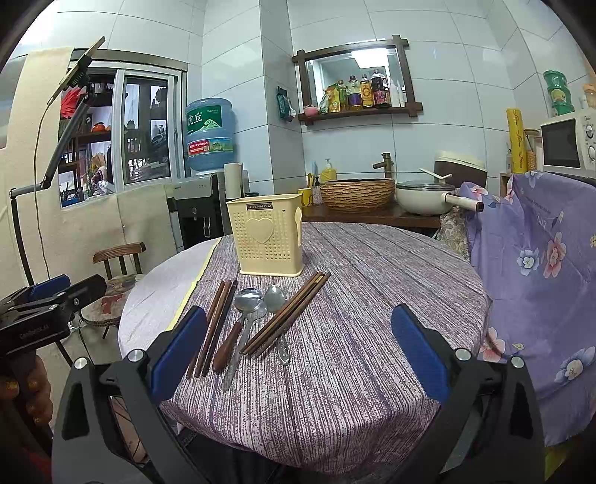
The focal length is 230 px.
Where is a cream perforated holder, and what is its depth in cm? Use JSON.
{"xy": [265, 224], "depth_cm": 42.5}
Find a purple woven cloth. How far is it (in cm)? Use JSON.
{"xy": [348, 406], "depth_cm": 16.4}
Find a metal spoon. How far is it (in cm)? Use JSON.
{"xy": [276, 298], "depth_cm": 34.2}
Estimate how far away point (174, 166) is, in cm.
114.3
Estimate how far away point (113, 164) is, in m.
0.794
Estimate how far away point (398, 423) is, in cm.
14.7
